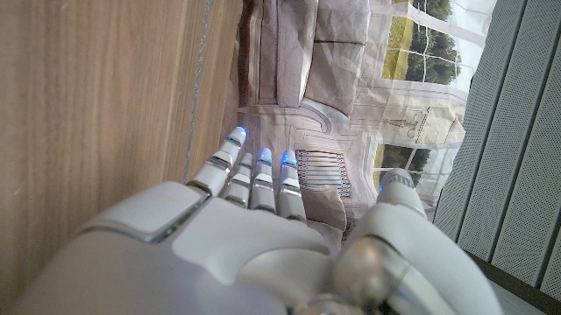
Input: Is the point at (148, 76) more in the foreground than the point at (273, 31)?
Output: yes
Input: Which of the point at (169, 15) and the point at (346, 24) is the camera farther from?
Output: the point at (346, 24)
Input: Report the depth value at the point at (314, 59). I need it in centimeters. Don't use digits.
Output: fifty-nine centimetres
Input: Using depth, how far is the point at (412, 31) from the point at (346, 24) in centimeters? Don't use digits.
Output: nineteen centimetres
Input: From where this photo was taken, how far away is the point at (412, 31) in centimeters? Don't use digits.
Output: fifty-five centimetres
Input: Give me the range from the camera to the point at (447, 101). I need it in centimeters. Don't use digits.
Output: fifty-nine centimetres
